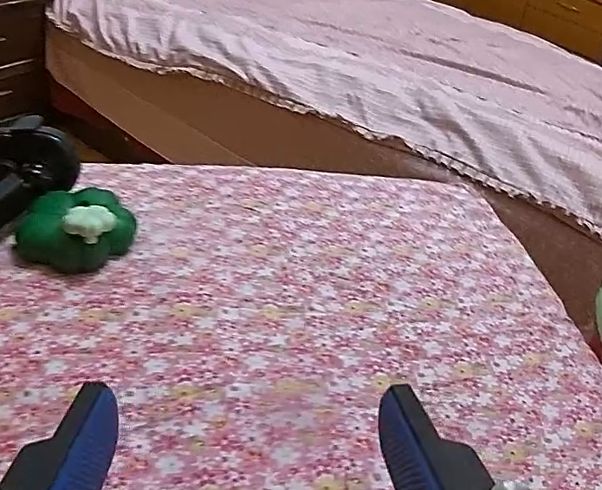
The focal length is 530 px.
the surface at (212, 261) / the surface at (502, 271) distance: 9.7 inches
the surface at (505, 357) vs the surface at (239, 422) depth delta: 2.9 inches
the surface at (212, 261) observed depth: 15.6 inches
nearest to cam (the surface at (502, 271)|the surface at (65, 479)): the surface at (65, 479)
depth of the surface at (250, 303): 14.4 inches
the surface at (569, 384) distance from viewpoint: 13.2 inches
